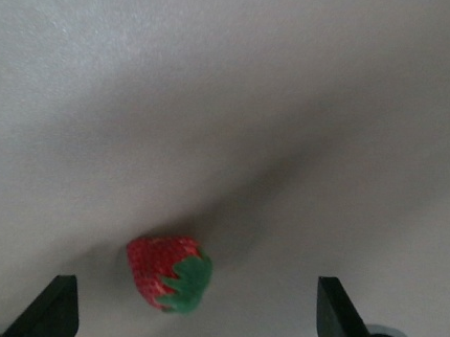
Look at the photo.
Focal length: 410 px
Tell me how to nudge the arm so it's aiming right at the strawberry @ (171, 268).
1.1 centimetres to the left and 0.7 centimetres up
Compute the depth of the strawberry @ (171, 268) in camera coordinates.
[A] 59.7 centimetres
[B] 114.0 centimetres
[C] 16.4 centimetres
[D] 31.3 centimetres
[C] 16.4 centimetres
